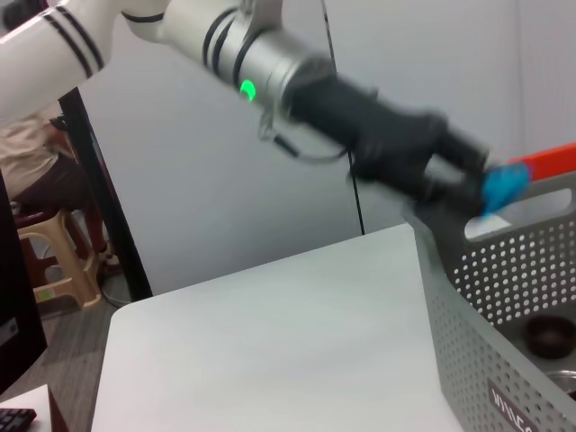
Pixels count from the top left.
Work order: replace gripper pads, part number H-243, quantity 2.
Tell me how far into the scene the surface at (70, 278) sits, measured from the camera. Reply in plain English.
The surface at (70, 278) sits about 214.6 centimetres away.

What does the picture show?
A white and black robot arm reaches over a white table toward a grey perforated basket, with a blurry blue item at its gripper and a seated person in the background.

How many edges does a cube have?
Twelve edges

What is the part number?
The part number is H-243.

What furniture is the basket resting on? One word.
Table

